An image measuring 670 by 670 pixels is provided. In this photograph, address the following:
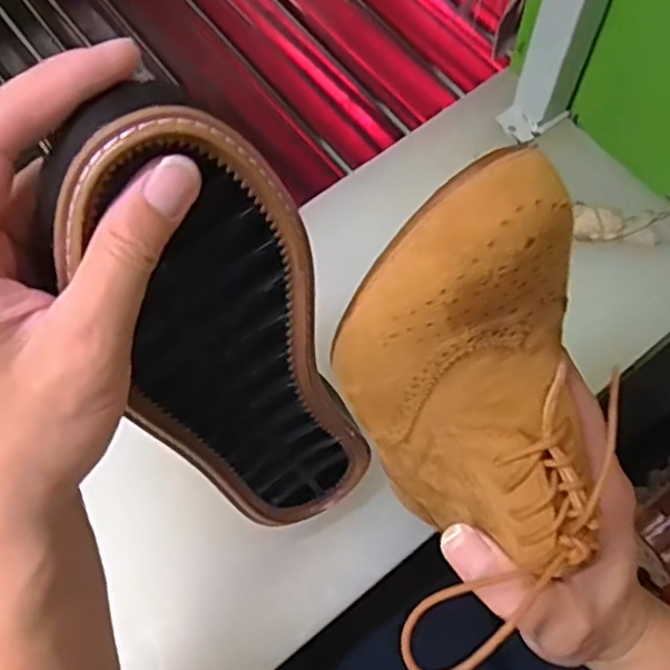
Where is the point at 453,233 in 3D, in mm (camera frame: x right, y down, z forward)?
(33, -28, 191)

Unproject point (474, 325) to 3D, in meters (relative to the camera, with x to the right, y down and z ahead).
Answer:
(0.044, -0.003, 0.217)

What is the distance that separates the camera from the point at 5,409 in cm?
20.9

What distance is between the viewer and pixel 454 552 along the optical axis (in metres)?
0.29

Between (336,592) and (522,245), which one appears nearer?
(522,245)

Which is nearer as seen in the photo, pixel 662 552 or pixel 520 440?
pixel 520 440

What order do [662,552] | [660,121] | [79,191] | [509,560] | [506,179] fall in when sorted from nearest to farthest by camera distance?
[506,179]
[79,191]
[509,560]
[660,121]
[662,552]

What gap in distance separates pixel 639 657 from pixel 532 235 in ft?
0.84

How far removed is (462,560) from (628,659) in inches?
4.90

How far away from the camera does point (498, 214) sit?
0.18 metres

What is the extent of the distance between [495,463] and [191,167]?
150mm

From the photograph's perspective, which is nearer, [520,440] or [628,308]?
[520,440]

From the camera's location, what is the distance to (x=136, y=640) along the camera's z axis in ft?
1.31

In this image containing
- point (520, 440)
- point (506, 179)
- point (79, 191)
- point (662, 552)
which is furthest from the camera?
point (662, 552)

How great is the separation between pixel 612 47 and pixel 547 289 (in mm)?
323

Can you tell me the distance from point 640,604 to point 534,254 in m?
0.22

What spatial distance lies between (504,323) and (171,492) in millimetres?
270

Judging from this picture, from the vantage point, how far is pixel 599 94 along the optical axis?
0.50 m

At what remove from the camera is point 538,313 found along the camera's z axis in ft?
0.75

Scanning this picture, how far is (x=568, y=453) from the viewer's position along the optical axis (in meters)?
0.25

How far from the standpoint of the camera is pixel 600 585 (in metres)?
0.30

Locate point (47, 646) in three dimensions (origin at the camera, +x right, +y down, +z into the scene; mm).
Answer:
(-100, 109, 240)

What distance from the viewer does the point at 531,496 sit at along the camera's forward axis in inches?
10.10
